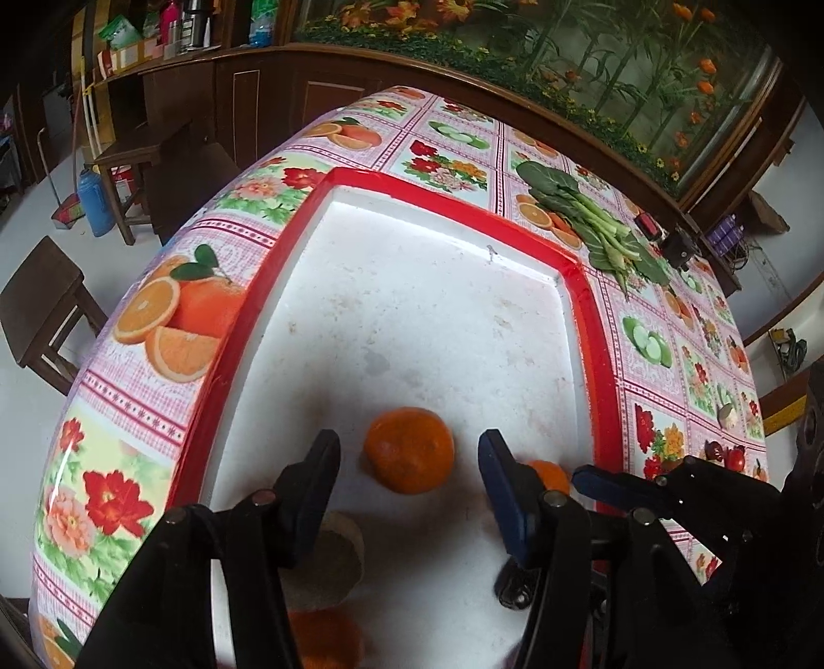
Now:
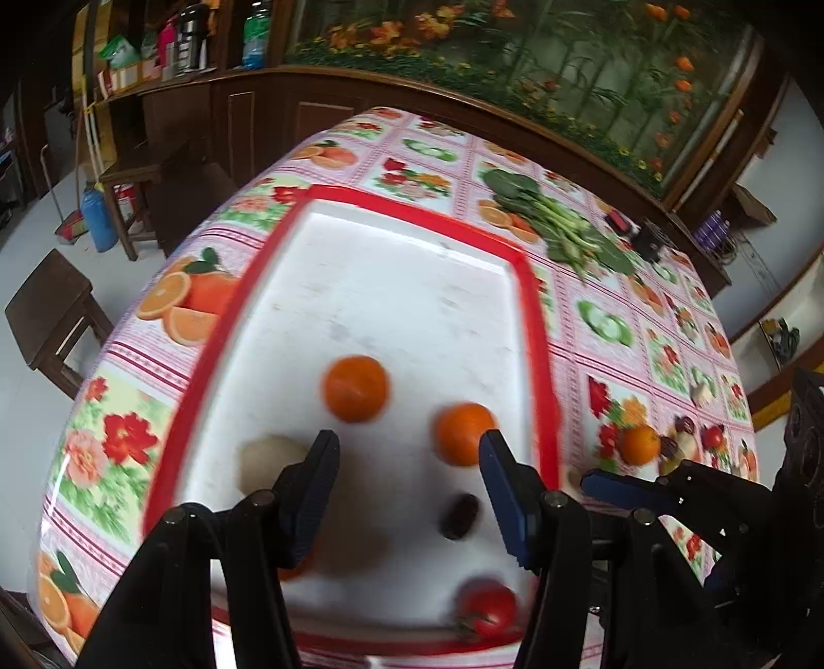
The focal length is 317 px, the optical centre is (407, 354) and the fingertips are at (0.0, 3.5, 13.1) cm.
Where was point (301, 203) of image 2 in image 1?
[320, 189]
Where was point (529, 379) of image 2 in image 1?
[588, 416]
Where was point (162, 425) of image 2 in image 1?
[156, 488]
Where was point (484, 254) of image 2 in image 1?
[532, 261]
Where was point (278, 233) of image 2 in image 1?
[294, 227]
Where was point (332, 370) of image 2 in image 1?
[370, 418]
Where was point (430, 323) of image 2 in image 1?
[483, 349]
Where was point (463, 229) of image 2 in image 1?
[508, 229]
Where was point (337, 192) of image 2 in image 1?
[363, 178]
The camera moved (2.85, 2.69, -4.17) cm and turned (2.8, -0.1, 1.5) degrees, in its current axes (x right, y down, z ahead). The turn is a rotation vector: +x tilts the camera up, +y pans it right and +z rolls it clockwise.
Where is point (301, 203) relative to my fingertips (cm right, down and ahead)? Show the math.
In image 1: (320, 189)
Lens distortion: too large to triangulate
Depth ~ 22.5 cm
Right of the camera ~ -8.6 cm
Down from the camera ~ -12.3 cm
Offset = (right, down, depth) - fingertips = (-8.6, -12.3, 22.5) - (0.0, 3.5, 13.1) = (-8.6, -15.8, 9.4) cm
Would the fingertips close on that exact spot? no
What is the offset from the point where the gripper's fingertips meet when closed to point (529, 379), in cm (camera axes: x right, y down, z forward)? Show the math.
In image 1: (588, 416)
Lens distortion: too large to triangulate
Depth ~ 21.4 cm
Right of the camera ~ 8.6 cm
Down from the camera ~ 1.7 cm
Offset = (right, down, depth) - fingertips = (8.6, 1.7, 21.4) - (0.0, 3.5, 13.1) = (8.6, -1.8, 8.3) cm
Would the fingertips close on that exact spot? no
